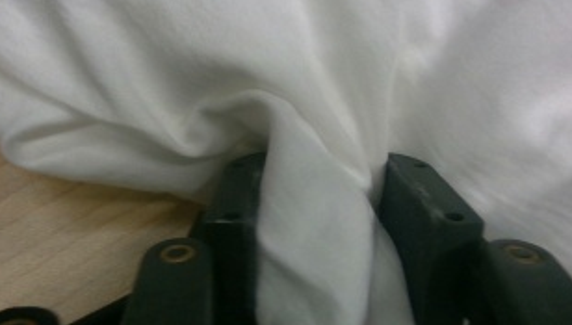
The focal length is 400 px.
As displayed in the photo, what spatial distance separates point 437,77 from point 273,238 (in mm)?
65

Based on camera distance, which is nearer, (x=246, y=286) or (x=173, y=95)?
(x=246, y=286)

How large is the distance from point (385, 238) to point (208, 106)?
0.052 meters

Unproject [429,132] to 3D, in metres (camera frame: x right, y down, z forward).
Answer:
(0.037, -0.008, 0.105)

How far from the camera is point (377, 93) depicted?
0.103 m

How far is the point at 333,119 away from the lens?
0.098 m

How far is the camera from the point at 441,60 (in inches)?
4.38

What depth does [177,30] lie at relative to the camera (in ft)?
0.295

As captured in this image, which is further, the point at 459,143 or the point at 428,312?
the point at 459,143

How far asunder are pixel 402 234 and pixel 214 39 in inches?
2.34

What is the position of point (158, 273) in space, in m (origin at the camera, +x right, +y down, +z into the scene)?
(-0.021, 0.018, 0.066)

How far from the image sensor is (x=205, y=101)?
0.098 m

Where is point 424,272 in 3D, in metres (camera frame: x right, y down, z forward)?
(0.026, 0.021, 0.076)

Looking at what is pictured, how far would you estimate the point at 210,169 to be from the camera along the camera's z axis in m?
0.098

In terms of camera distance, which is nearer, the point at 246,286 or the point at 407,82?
the point at 246,286

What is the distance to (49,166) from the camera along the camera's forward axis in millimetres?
89

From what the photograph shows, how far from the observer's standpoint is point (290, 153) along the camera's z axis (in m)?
0.090

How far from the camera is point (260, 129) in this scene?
0.322 ft

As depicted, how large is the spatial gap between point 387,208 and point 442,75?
1.69 inches

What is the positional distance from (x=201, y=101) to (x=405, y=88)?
55mm

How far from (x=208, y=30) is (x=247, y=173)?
0.108 ft
